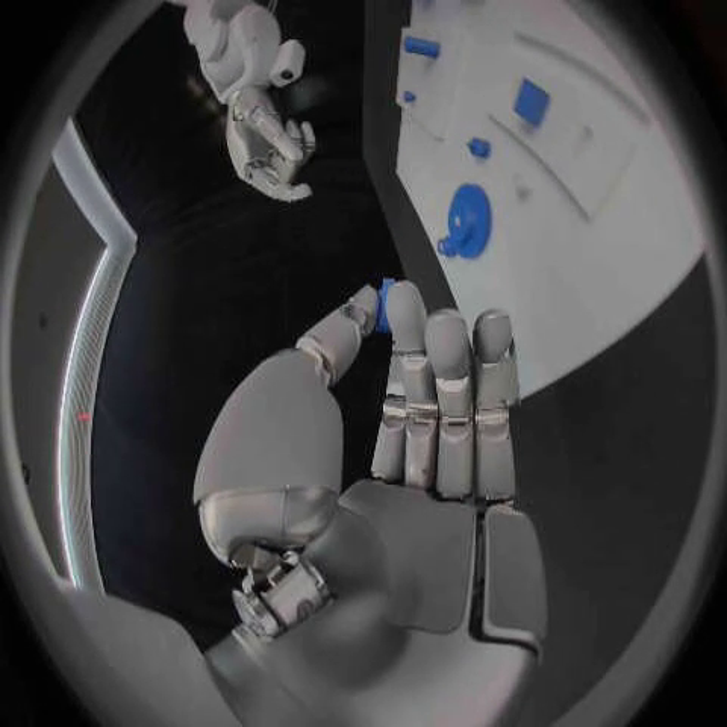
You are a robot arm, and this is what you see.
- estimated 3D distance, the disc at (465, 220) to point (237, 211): 1.133 meters
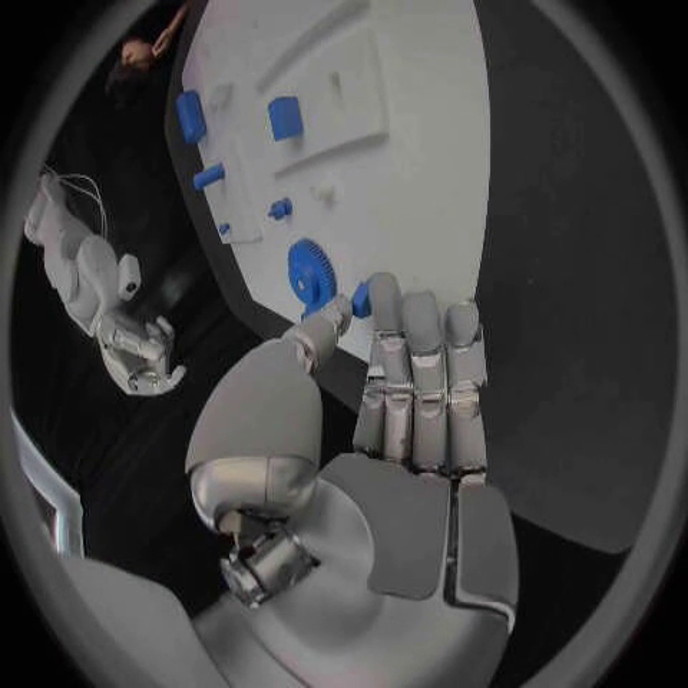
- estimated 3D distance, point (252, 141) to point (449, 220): 0.186 meters
